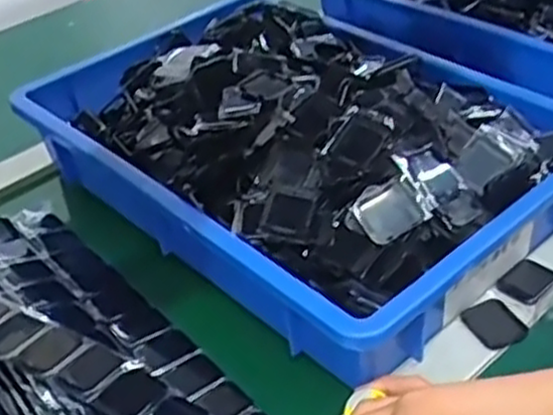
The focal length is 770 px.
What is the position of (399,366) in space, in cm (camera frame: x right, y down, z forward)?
(8.1, 10.4, 50.3)

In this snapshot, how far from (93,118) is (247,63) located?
163 mm

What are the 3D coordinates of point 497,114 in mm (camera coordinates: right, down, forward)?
(169, -72, 587)

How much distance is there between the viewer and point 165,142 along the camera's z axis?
24.38 inches

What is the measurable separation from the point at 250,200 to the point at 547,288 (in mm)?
216

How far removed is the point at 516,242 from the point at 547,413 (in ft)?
0.575

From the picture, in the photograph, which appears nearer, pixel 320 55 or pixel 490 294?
pixel 490 294

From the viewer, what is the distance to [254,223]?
1.663 feet

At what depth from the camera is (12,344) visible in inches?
20.22

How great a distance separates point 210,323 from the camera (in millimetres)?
578

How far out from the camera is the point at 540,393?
388 mm

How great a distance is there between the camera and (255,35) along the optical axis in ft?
2.351

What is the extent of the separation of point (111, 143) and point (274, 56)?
0.520 ft

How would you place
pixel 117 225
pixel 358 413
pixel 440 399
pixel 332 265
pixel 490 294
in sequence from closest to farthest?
1. pixel 440 399
2. pixel 358 413
3. pixel 332 265
4. pixel 490 294
5. pixel 117 225

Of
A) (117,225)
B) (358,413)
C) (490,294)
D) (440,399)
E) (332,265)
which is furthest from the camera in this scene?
(117,225)

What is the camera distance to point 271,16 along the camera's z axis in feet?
2.469

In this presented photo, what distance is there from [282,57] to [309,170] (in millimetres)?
177

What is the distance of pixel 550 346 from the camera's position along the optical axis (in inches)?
19.42

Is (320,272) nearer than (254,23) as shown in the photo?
Yes

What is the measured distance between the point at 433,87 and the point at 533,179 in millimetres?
145

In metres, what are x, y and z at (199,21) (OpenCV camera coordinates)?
(-0.080, -0.195, 0.818)

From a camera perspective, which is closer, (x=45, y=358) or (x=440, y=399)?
(x=440, y=399)

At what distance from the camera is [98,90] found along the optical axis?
746 millimetres
